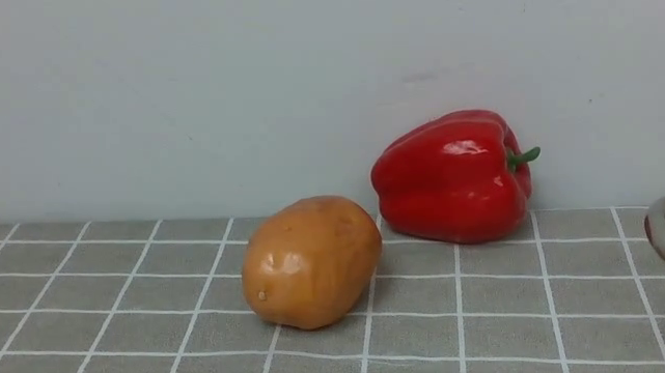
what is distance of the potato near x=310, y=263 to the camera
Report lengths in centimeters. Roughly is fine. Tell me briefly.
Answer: 46 cm or so.
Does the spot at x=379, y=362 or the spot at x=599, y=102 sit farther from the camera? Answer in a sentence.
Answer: That would be the spot at x=599, y=102.
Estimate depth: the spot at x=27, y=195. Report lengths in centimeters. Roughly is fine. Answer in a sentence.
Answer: I'd say 62 cm.
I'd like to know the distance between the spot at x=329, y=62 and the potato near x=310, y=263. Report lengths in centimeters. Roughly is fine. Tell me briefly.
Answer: About 15 cm.
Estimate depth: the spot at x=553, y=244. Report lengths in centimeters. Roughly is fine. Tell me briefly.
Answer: Roughly 55 cm.
